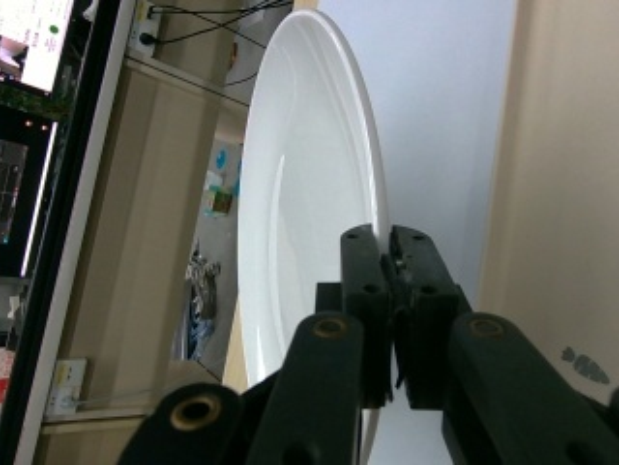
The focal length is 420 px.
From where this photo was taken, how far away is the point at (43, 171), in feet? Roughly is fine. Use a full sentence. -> Relative to the camera, the point at (43, 171) sits at a depth of 5 feet.
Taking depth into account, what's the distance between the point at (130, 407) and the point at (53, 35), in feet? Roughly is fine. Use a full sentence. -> In the real scene, the point at (130, 407) and the point at (53, 35) are separated by 5 feet, point to point.
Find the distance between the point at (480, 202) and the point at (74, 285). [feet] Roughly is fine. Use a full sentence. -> The distance separating the point at (480, 202) and the point at (74, 285) is roughly 5 feet.
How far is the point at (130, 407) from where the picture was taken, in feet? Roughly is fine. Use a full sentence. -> In this image, the depth of the point at (130, 407) is roughly 5 feet.
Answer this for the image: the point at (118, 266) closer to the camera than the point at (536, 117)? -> No.
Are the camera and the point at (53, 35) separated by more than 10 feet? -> No.
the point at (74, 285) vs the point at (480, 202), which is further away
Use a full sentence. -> Of the point at (74, 285) and the point at (480, 202), the one with the larger depth is the point at (74, 285).
